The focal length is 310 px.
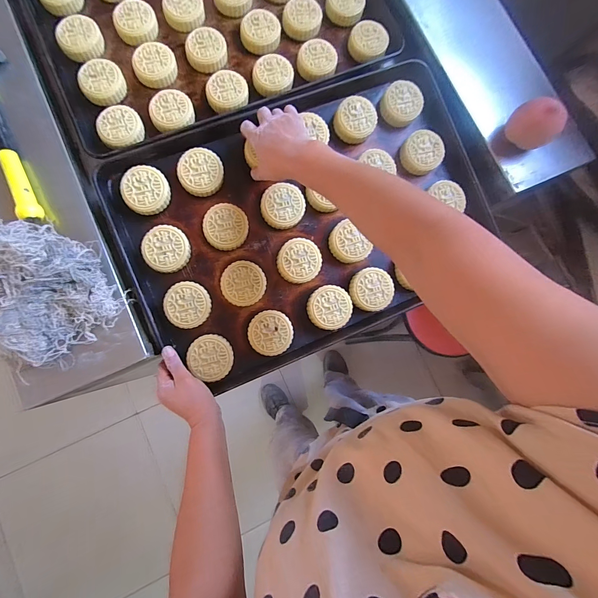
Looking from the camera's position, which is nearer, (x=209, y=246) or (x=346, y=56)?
(x=209, y=246)

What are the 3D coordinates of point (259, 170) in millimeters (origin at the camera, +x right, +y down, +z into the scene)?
(-63, -195, 459)

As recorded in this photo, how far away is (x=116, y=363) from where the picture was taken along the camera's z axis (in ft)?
1.419

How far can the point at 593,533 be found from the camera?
0.159m

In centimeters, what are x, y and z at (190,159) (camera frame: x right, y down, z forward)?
(-17.5, -22.2, 47.5)

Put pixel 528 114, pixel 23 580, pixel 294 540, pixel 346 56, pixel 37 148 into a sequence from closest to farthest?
pixel 294 540 < pixel 37 148 < pixel 528 114 < pixel 346 56 < pixel 23 580

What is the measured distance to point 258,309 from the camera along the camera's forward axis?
0.506m

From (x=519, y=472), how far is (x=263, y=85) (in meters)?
0.619

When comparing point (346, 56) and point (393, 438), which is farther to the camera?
point (346, 56)

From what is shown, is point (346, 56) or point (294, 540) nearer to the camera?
point (294, 540)

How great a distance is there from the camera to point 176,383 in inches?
16.86

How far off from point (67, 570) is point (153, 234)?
1.602 metres

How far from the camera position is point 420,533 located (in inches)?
9.24

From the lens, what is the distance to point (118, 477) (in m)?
1.426

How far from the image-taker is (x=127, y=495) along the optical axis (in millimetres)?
1437

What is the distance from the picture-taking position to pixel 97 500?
135.0 centimetres

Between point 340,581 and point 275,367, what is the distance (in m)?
0.299

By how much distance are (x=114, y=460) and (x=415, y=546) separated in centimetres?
165.2

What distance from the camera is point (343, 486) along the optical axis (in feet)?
0.986

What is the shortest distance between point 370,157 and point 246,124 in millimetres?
214

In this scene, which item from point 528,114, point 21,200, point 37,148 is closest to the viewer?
point 21,200

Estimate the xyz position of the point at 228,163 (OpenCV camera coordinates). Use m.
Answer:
(-0.119, -0.224, 0.498)

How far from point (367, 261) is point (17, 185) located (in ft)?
1.794
